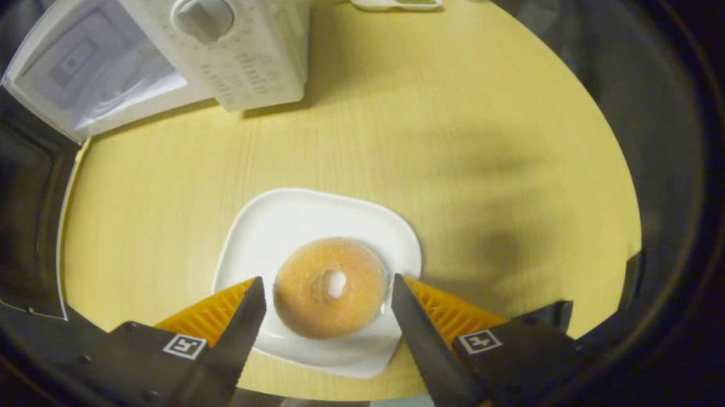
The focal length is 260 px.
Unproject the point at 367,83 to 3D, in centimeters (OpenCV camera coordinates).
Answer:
(0.8, -13.0, 21.3)

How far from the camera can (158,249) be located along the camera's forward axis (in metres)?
0.172

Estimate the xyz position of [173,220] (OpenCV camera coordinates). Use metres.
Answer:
(-0.173, 0.023, 0.180)

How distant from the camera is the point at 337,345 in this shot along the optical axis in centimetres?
14.6

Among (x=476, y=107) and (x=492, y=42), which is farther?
(x=492, y=42)

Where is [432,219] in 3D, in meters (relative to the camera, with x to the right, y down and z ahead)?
(0.051, 0.014, 0.173)

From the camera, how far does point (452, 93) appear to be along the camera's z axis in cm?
20.4

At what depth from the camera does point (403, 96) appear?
8.10 inches

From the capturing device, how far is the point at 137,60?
190 mm

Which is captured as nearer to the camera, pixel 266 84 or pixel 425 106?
pixel 266 84

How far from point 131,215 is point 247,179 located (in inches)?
6.25

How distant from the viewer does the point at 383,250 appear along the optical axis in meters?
0.166

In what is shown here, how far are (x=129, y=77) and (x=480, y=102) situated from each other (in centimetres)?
44.6

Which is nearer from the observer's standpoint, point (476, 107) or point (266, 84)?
point (266, 84)

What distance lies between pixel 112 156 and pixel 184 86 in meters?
0.182

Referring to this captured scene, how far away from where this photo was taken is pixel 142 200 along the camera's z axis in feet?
0.608

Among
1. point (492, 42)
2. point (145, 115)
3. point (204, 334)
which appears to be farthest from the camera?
point (492, 42)

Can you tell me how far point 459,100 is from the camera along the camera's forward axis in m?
0.201

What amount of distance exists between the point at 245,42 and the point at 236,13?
2.9 cm

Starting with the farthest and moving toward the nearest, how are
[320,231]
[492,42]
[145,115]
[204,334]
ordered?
1. [492,42]
2. [145,115]
3. [320,231]
4. [204,334]

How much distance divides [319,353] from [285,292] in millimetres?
62

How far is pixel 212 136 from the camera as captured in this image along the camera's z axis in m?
0.204

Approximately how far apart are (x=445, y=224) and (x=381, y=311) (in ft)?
0.265
